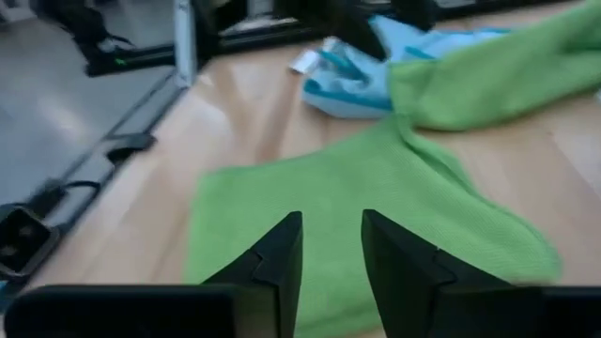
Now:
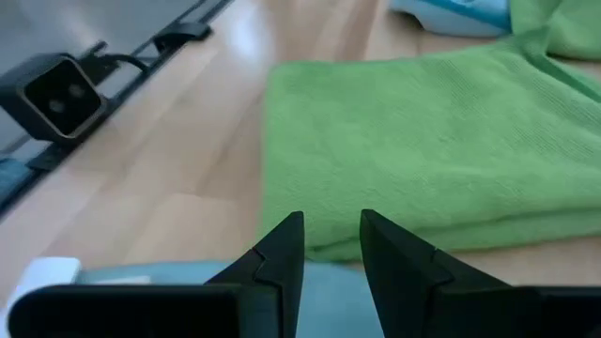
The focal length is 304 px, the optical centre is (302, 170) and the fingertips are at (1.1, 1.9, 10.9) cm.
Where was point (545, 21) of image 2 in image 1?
[416, 102]
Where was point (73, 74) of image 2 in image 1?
[23, 218]
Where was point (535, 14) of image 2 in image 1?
[409, 96]
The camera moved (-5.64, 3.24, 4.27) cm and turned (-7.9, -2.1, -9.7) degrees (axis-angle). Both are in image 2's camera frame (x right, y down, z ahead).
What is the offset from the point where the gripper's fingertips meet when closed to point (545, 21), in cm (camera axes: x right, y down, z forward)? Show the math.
Same point in image 1: (416, 102)
Lens distortion: small
Corrected for the turn = (416, 102) rotated by (7.9, 2.1, 9.7) degrees = (448, 78)
Disparity in x = 448 - 545 = -97 px
Pixels from centre = 448 - 302 = 146 px
Depth = (focal length * move right - pixels from centre * move ahead) / disparity = (304 * (-5.64) - 146 * 4.27) / (-97) = (-1714.56 - 623.42) / (-97) = -2337.98 / (-97) = 24.1 cm
Right of the camera ≈ 19.5 cm
Down from the camera ≈ -12.1 cm
Offset = (right, down, depth) - fingertips = (19.5, -12.1, 24.1) - (1.1, 1.9, 10.9) = (18.4, -14.0, 13.2) cm
If I closed now, would that point be between the fingertips? no
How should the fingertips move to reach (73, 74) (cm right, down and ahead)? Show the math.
Same point in image 1: (23, 218)
Lens distortion: small
Corrected for the turn = (23, 218) rotated by (7.9, 2.1, 9.7) degrees = (43, 130)
Disparity in y = 130 - 74 = 56 px
Pixels from centre = 130 - 170 = -40 px
Depth = (focal length * move down - pixels from centre * move ahead) / disparity = (304 * 3.24 - (-40) * 4.27) / 56 = (984.96 - (-170.8)) / 56 = 1155.76 / 56 = 20.6 cm
Right of the camera ≈ -15.7 cm
Down from the camera ≈ -6.6 cm
Offset = (right, down, depth) - fingertips = (-15.7, -6.6, 20.6) - (1.1, 1.9, 10.9) = (-16.8, -8.5, 9.7) cm
If I closed now, would that point be between the fingertips? no
